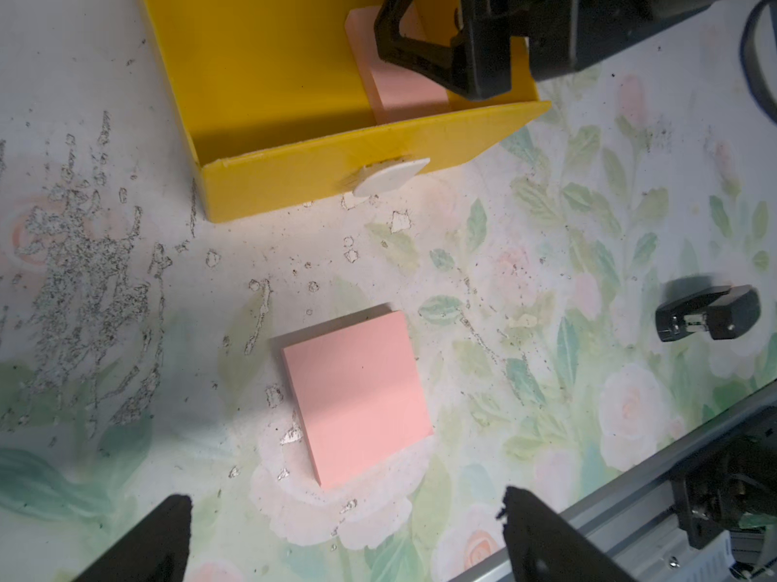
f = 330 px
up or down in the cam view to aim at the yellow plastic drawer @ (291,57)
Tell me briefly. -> Move up in the image.
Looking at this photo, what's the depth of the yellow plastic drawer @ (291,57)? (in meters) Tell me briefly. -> Roughly 0.193 m from the viewpoint.
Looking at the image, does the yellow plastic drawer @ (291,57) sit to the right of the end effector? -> no
